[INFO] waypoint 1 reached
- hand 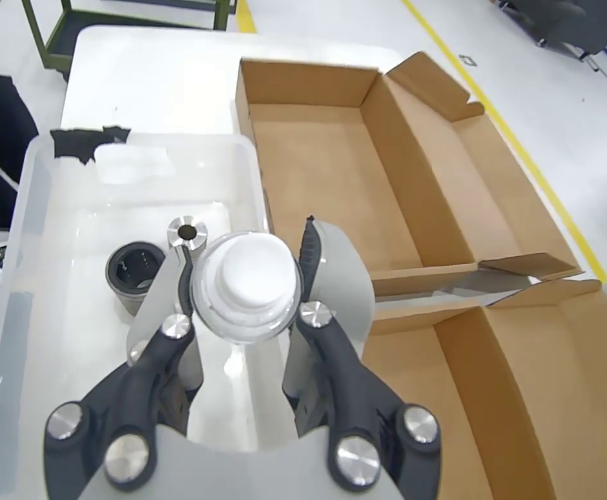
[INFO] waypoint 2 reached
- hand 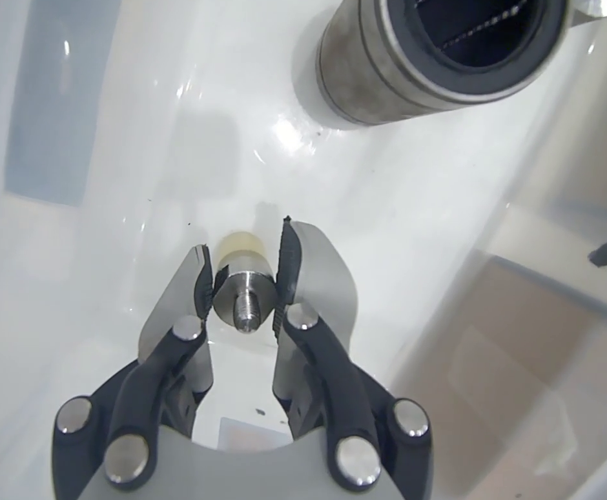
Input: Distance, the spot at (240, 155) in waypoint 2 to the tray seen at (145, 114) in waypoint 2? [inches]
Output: 1.8
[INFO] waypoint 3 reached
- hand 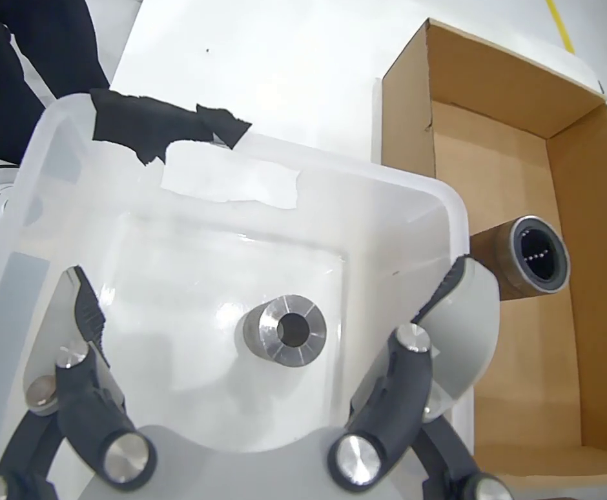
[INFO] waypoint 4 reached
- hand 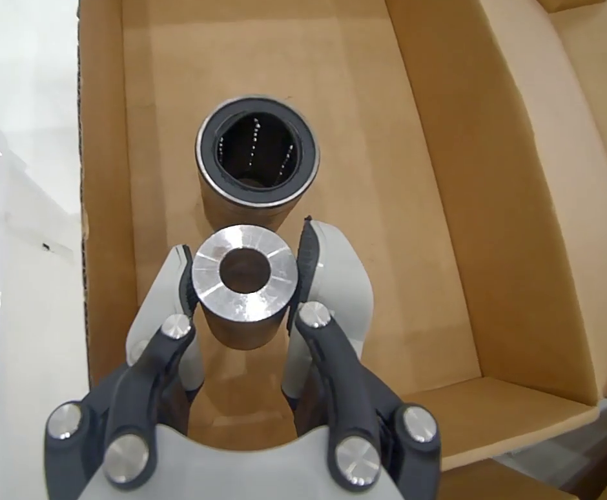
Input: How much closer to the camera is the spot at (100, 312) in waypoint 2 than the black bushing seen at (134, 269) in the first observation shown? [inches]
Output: 4.4
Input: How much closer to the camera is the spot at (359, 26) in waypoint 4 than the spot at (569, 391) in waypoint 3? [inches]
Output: 1.9
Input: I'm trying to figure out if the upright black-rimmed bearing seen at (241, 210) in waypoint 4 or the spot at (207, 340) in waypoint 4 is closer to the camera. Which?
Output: upright black-rimmed bearing seen at (241, 210) in waypoint 4
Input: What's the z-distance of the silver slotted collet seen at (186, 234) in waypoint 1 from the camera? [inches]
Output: 11.1
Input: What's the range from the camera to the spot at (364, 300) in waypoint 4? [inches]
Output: 4.1
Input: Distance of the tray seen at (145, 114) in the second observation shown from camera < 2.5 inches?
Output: no
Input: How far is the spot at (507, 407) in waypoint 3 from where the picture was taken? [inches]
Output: 10.0
